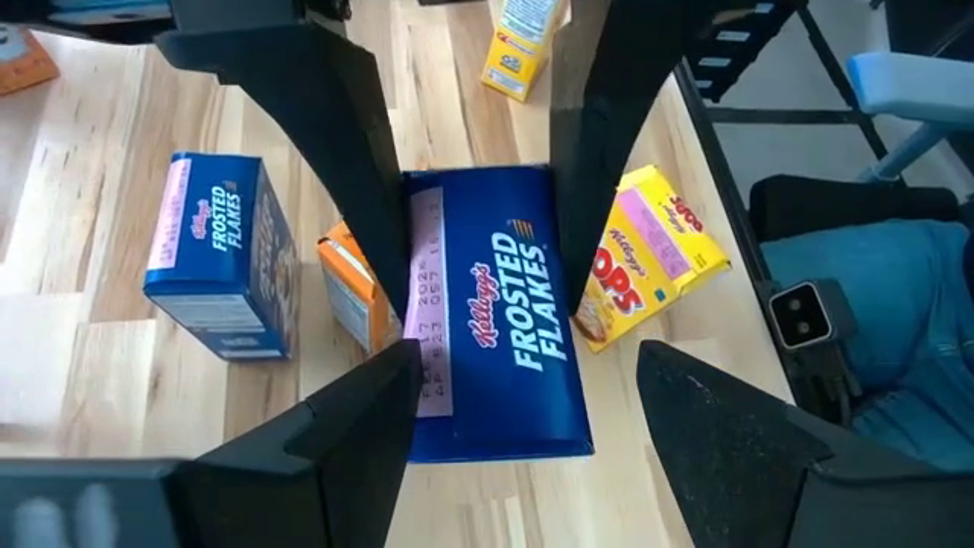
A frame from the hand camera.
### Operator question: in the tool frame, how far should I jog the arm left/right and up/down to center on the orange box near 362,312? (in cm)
left by 7.7cm, then down by 4.9cm

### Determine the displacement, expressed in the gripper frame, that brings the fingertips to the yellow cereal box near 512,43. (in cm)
right by 0.6cm, then up by 9.9cm, then forward by 34.6cm

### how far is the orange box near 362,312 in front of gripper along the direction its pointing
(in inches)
~5.4in

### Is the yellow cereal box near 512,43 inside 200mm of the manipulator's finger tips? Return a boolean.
false

